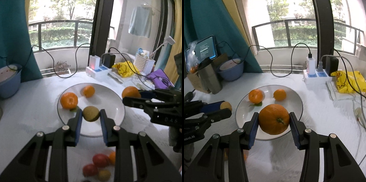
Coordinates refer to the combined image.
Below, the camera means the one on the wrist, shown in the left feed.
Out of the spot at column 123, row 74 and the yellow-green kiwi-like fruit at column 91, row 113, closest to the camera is the yellow-green kiwi-like fruit at column 91, row 113.
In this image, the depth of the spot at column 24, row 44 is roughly 0.187 m.
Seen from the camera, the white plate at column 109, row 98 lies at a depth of 0.261 m.
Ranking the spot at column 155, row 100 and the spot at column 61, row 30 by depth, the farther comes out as the spot at column 61, row 30.
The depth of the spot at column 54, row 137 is 0.063 m.
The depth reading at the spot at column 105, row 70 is 0.381 m.
